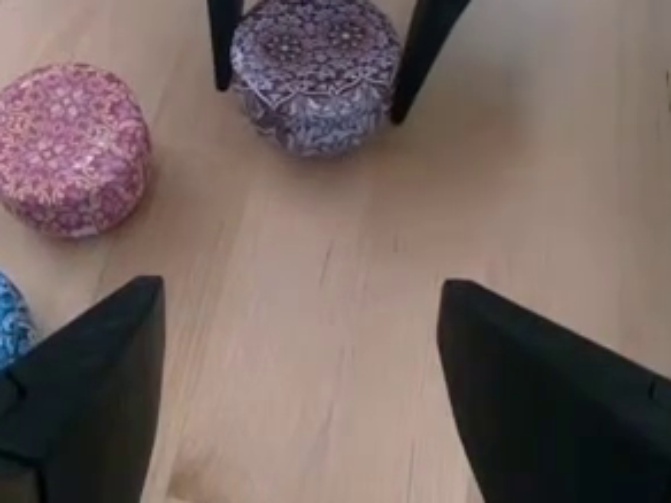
quick check: the surface at (155, 196) or the surface at (97, 189) closer to cam?
the surface at (97, 189)
quick check: the surface at (508, 354) or the surface at (65, 283) closer to cam?
the surface at (508, 354)
quick check: the surface at (522, 288) or the surface at (113, 499) closer to cam?
the surface at (113, 499)
i need the depth for the surface at (584, 292)
28.2 centimeters
